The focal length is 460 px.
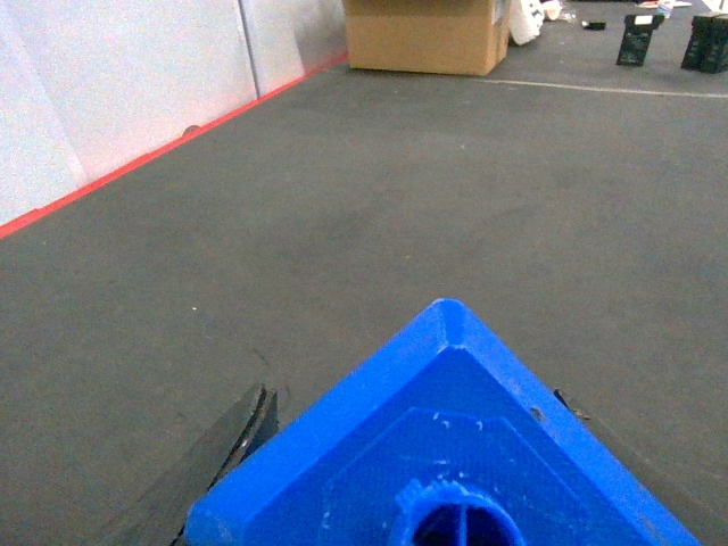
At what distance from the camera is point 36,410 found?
0.454 meters

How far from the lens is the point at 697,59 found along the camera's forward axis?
1270 mm

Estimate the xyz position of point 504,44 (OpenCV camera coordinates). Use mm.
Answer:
(432, -782, 1476)

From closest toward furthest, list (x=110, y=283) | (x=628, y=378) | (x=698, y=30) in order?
(x=628, y=378) < (x=110, y=283) < (x=698, y=30)

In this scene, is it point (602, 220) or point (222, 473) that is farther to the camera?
point (602, 220)

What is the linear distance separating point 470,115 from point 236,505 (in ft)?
3.742

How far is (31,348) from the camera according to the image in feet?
1.730

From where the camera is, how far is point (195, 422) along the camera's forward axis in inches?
16.92

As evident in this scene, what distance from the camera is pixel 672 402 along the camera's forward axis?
420 mm

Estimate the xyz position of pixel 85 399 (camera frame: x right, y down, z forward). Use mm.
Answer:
(-288, 116, 460)

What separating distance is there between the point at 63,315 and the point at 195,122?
0.714 metres

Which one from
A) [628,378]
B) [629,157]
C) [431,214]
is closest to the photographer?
[628,378]

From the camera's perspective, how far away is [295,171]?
0.885m

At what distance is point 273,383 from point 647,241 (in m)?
0.540

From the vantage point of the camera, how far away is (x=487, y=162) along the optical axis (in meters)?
0.873

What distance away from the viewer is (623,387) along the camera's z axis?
1.431ft

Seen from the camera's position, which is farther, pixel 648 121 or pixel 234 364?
pixel 648 121

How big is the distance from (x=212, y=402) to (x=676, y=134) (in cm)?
101.7

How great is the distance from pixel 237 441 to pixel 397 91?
4.356ft

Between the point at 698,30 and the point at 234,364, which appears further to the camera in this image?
the point at 698,30

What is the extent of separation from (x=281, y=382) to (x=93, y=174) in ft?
2.430

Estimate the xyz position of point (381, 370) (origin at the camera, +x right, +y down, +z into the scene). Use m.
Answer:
(0.001, 0.013, 0.068)

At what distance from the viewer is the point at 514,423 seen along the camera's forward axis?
6.2cm
